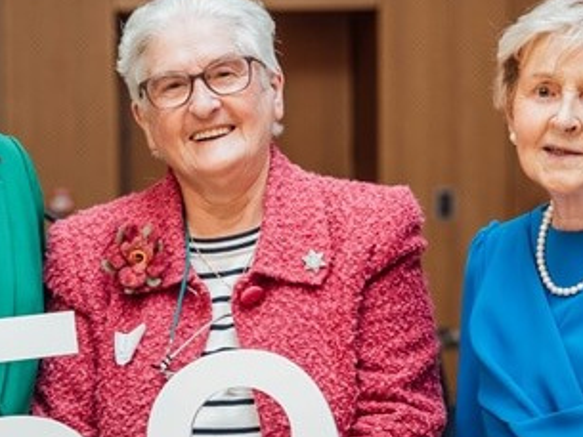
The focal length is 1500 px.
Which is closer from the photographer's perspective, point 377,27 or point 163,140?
point 163,140

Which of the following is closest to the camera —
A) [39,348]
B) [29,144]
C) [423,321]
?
[39,348]

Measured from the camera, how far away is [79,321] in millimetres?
2076

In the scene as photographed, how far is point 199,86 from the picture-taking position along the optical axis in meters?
2.03

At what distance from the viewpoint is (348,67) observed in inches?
320

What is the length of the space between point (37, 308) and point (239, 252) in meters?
0.29

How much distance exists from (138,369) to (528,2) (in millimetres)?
6152

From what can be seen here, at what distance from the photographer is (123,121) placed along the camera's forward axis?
25.6ft

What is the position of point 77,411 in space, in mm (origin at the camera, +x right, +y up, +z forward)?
(-292, -264, 2031)

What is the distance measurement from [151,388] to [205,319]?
0.12 meters

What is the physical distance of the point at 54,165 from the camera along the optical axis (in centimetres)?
752

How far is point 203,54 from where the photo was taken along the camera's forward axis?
203 cm

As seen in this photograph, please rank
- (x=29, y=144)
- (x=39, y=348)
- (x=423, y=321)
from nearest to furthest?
1. (x=39, y=348)
2. (x=423, y=321)
3. (x=29, y=144)

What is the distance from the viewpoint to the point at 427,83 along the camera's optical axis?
25.5 ft

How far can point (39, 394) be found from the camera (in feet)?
6.80

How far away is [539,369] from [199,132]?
546 millimetres

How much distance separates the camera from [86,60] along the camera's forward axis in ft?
24.7

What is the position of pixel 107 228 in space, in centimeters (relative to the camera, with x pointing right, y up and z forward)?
(-26, -1, 213)

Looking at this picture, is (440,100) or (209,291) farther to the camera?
(440,100)

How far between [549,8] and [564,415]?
539 mm

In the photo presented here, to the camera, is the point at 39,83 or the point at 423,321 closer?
the point at 423,321

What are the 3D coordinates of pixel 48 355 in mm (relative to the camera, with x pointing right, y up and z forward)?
(-302, -171, 1851)

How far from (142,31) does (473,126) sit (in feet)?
19.1
